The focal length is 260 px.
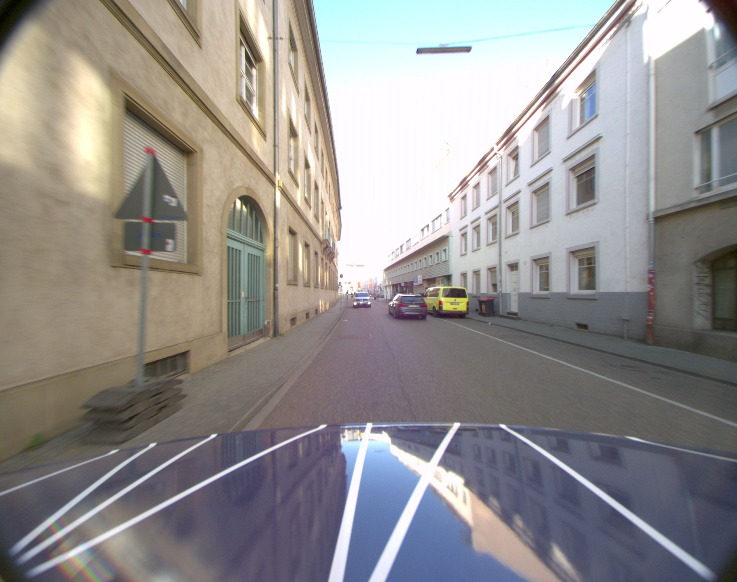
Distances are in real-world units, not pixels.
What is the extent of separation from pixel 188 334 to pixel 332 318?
11.2 m

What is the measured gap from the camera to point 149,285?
11.6ft

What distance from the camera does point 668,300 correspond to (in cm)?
653

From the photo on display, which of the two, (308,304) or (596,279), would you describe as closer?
(596,279)

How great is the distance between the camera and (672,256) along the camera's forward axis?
644cm

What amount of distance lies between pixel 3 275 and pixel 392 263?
4827cm

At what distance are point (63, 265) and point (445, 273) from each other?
23.1 meters

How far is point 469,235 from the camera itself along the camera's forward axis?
19.1 metres

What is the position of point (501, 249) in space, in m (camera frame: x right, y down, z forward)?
(7.40, -2.51, 14.53)

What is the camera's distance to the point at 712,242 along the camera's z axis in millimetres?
5683

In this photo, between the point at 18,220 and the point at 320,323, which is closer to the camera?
the point at 18,220

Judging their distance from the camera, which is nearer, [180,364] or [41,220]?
[41,220]

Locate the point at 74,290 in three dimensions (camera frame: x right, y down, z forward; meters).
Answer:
(-3.18, -0.04, 2.78)

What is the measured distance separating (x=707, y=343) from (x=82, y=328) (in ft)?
36.4

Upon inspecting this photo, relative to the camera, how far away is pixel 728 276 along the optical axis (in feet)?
18.6

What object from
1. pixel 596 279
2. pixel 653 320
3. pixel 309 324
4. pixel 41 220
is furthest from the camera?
pixel 309 324

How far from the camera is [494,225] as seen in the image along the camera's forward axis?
16.1 metres

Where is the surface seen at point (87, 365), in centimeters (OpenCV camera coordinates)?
(-316, 80, 290)

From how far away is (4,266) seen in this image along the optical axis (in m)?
2.25

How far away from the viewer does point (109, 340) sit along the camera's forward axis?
3.16 meters

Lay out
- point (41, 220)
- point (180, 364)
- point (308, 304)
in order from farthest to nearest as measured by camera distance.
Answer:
1. point (308, 304)
2. point (180, 364)
3. point (41, 220)

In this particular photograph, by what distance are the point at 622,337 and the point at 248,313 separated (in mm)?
10892

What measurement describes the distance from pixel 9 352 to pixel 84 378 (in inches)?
28.1
